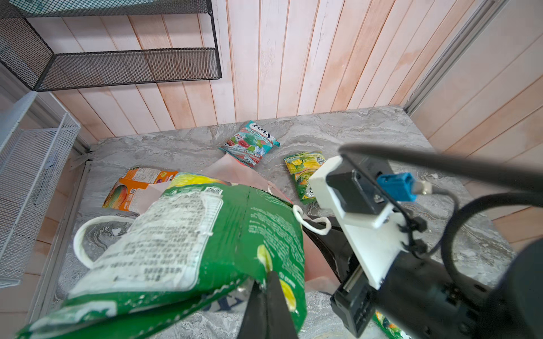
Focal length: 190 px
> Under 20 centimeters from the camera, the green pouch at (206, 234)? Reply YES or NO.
YES.
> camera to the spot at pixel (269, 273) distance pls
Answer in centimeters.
~8.8 centimeters.
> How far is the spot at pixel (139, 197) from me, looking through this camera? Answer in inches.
~19.1 inches.
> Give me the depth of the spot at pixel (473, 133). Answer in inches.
~24.0 inches.
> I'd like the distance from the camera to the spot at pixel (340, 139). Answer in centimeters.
~65.9 centimeters.
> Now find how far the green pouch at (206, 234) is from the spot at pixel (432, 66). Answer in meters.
~0.927 meters.
